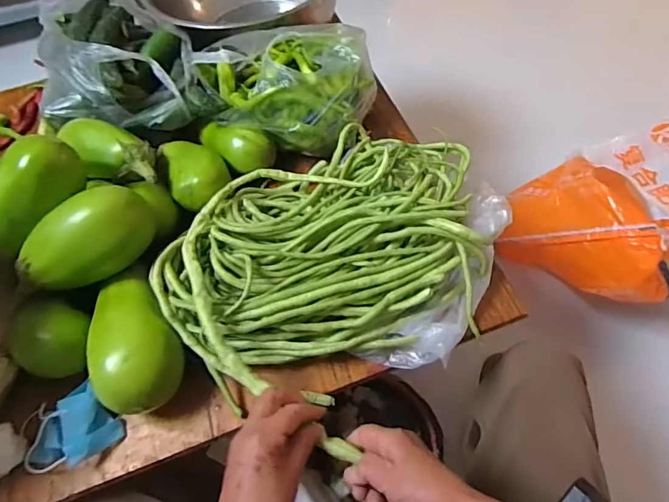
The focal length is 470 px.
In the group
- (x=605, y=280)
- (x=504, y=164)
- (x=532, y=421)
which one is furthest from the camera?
(x=504, y=164)

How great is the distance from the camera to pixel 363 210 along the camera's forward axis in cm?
55.9

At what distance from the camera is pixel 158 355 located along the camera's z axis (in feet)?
1.67

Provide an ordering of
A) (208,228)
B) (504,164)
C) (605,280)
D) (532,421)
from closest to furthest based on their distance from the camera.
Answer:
1. (532,421)
2. (208,228)
3. (605,280)
4. (504,164)

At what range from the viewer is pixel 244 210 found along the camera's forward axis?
63.0 centimetres

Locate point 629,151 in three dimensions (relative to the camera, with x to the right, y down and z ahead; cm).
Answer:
(80.5, -27.2, 122.8)

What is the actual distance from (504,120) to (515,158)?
0.14 meters

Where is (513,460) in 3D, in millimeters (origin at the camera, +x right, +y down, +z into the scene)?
(201, 234, 519)

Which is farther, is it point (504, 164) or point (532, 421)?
point (504, 164)

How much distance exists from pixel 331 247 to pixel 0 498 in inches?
17.13

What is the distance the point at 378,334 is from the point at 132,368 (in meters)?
0.26

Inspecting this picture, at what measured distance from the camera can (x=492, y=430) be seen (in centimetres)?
54.7

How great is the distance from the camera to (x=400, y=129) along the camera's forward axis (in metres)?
0.74

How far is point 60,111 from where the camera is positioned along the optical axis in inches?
26.87

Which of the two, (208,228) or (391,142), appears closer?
(208,228)

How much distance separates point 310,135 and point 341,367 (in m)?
0.33

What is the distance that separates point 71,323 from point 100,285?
5.1cm

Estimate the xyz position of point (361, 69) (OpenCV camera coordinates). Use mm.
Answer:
(41, -269, 696)

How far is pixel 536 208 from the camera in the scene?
946 millimetres

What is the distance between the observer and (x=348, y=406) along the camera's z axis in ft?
2.69

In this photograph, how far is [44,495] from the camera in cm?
52.8

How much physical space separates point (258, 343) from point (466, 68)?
1381 millimetres

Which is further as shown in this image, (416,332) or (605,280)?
(605,280)
